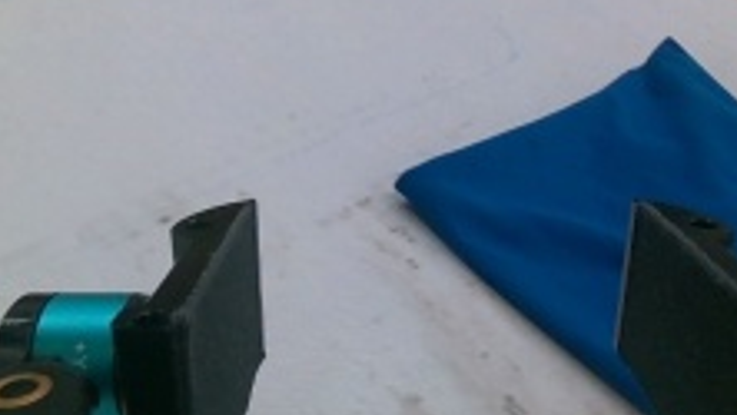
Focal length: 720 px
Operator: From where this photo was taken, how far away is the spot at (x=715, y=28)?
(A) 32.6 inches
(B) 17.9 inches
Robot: B
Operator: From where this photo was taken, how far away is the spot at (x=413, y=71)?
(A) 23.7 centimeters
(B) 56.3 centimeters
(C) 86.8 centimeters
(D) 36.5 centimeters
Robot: D
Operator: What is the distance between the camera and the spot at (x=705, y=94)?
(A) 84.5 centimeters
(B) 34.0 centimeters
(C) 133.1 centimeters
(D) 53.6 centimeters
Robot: B
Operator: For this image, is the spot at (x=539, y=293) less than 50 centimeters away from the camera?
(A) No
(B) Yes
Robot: B
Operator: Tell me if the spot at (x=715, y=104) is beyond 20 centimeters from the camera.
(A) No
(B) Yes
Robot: B
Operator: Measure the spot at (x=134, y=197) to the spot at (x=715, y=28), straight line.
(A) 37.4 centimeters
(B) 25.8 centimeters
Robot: A
